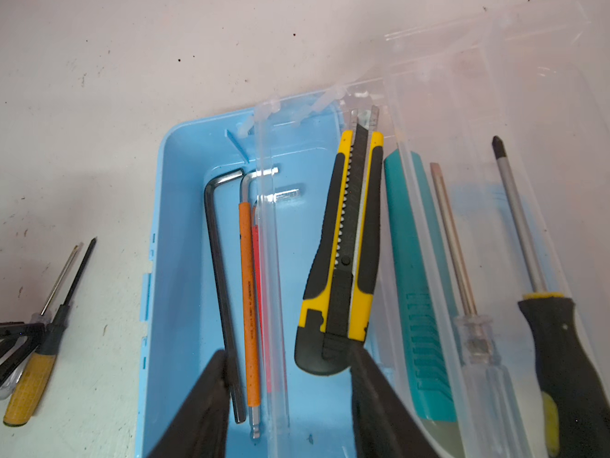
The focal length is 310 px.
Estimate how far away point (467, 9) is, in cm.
32.1
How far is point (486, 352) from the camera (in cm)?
12.9
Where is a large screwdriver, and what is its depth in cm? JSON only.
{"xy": [587, 440], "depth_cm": 10.5}
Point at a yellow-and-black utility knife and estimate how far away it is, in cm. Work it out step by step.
Location: (337, 298)
Edge pixels: (323, 375), (373, 106)
Size in pixels = √((373 − 323)² + (375 − 106)²) = 274 px
Actual size ≈ 16.2 cm
Distance from the camera = focal length × actual size / size in pixels = 310 × 16.2 / 274 = 18.3 cm
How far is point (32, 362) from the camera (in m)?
0.288
